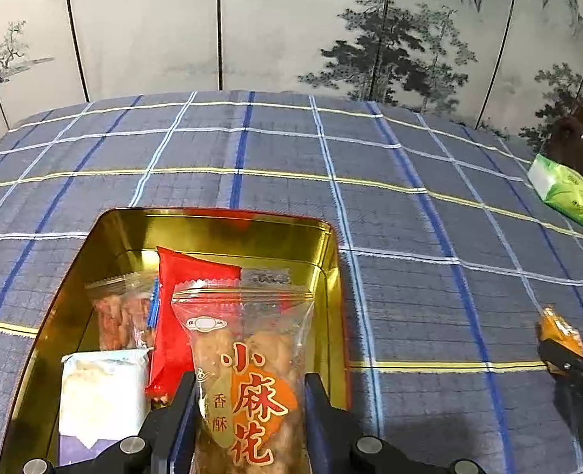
**Camera-to-point column 35, row 201 range?
(A) 0.070m
(B) 0.148m
(C) 0.657m
(D) 0.312m**
D

**For this image, determine the depth of point column 376, row 34.
(A) 1.955m
(B) 0.905m**
B

**distance camera point column 251, row 348
(A) 0.073m
(B) 0.112m**
B

**distance camera point column 133, row 232
(A) 0.388m
(B) 0.246m**
B

**Looking at this photo, is point column 385, row 461 farther from the camera than point column 450, row 114?
(A) Yes
(B) No**
B

**Please tell me the depth of point column 171, row 317 as seen from the camera.
(A) 0.104m
(B) 0.170m**
B

**Using depth, how far is point column 251, row 348 from point column 385, row 461?
(A) 0.130m
(B) 0.030m
(C) 0.063m
(D) 0.014m**
C

**If I drew a straight line from point column 450, row 114 to point column 171, row 317, how long would it be?
(A) 0.592m
(B) 1.279m**
B

